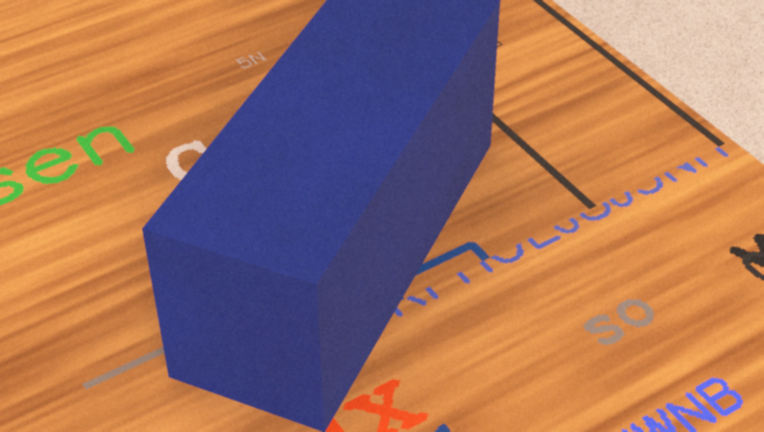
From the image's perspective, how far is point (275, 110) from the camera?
34.1 centimetres

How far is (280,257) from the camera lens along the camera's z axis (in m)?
0.303

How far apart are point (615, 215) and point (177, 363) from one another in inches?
5.26

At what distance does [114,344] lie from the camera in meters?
0.355

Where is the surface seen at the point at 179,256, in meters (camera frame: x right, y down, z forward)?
(-0.047, 0.009, 0.311)

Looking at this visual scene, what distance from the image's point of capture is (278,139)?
33.3cm

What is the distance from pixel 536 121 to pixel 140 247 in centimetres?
12.8

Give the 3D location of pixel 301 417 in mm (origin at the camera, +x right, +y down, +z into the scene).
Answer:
(-20, 50, 334)

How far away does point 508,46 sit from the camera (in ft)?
1.471

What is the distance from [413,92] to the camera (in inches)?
13.62

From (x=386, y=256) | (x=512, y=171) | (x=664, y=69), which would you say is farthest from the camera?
(x=664, y=69)

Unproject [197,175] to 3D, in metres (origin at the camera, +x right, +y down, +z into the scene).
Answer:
(-0.044, -0.010, 0.323)

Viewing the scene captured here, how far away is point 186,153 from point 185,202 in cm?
9.6

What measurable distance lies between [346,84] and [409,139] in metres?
0.027

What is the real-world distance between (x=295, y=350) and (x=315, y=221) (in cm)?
3.1

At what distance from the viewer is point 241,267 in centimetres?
30.5

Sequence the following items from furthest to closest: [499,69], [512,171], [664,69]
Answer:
[664,69], [499,69], [512,171]

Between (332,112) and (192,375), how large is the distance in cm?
7.6

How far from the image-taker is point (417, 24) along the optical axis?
0.367 m

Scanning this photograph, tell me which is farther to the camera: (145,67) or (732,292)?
(145,67)

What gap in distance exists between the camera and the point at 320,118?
33.9 centimetres

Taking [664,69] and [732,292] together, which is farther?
[664,69]

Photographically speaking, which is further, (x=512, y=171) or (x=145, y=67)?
(x=145, y=67)
